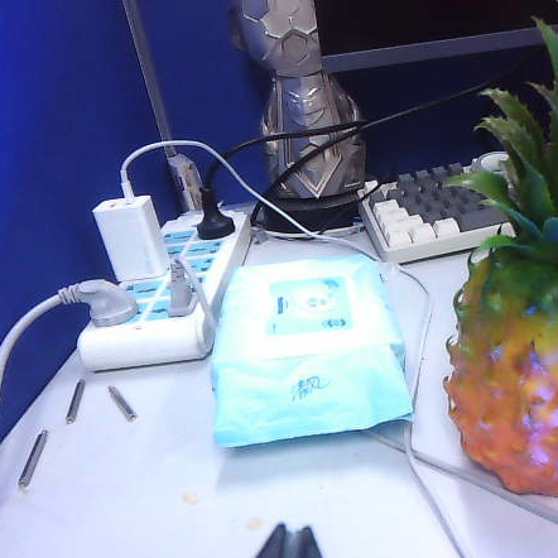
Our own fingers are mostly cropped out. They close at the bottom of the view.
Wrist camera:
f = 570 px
Question: if the hand moves 8 centimeters straight ahead, does it still fall short of the pineapple at (556,366)
Answer: Yes

Question: From the wrist camera, does the pineapple at (556,366) show up left or right of the gripper?
Answer: Right

